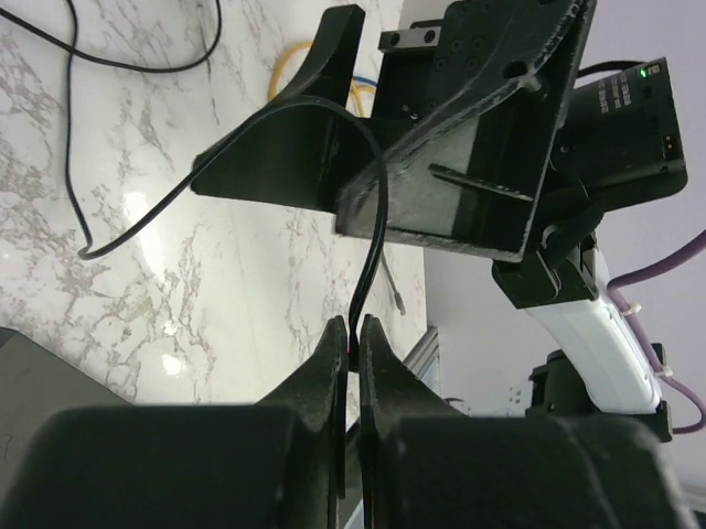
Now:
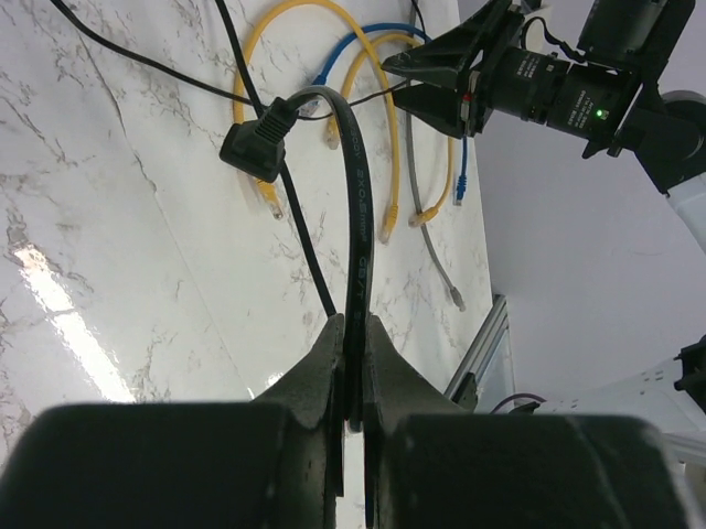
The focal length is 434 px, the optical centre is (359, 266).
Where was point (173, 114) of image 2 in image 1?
[236, 84]
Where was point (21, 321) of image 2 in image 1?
[135, 169]
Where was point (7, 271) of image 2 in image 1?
[136, 135]
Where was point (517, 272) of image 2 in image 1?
[448, 305]
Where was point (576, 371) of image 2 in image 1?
[495, 399]
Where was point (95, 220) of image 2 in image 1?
[184, 127]
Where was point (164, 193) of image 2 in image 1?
[223, 129]
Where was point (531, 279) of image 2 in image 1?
[459, 312]
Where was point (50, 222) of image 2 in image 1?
[162, 117]
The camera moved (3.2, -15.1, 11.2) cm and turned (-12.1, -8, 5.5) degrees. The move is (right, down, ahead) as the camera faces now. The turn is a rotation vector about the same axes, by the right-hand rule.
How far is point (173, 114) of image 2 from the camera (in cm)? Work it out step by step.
In image 1: (236, 84)
Lens distortion: small
Corrected for the turn = (236, 84) rotated by (12.1, 8, -5.5) degrees = (266, -16)
Disparity in y = -16 - 114 = -130 px
Pixels from centre = -16 - 266 = -282 px
Depth = (focal length × move down - pixels from centre × move ahead) / disparity = (434 × (-15.1) - (-282) × 11.2) / (-130) = (-6553.4 - (-3158.4)) / (-130) = -3395 / (-130) = 26.1 cm
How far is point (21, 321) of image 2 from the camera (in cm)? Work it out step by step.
In image 1: (135, 169)
Lens distortion: small
Corrected for the turn = (135, 169) rotated by (12.1, 8, -5.5) degrees = (183, 96)
Disparity in y = 96 - 321 = -225 px
Pixels from centre = 96 - 266 = -170 px
Depth = (focal length × move down - pixels from centre × move ahead) / disparity = (434 × (-15.1) - (-170) × 11.2) / (-225) = (-6553.4 - (-1904)) / (-225) = -4649.4 / (-225) = 20.7 cm
